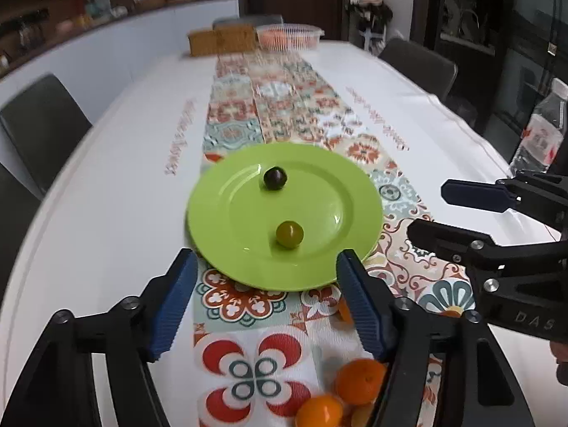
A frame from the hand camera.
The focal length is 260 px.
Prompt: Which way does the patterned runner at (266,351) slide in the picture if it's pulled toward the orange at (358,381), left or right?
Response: right

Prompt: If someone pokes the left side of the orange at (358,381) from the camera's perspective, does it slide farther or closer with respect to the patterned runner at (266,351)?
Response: farther

